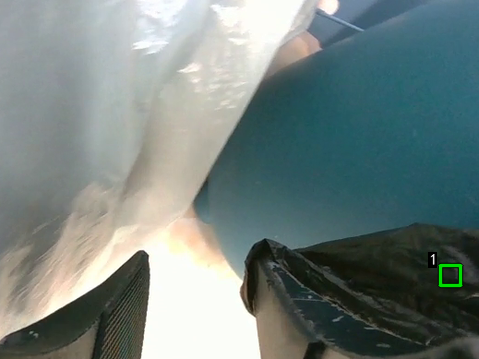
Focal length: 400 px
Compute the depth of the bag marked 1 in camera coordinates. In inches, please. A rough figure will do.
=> 5
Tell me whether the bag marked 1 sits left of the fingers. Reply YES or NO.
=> NO
